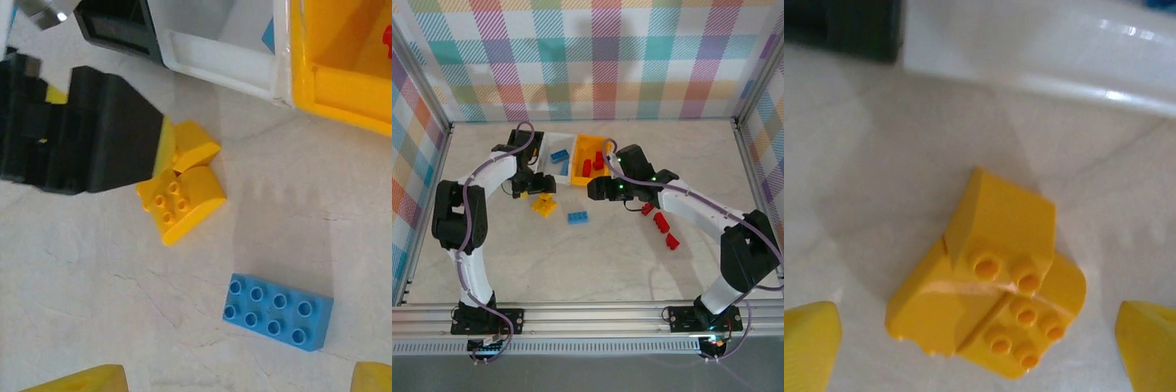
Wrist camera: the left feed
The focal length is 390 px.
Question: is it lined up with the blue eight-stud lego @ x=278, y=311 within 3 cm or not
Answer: no

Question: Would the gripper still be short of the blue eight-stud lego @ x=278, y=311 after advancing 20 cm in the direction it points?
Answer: no

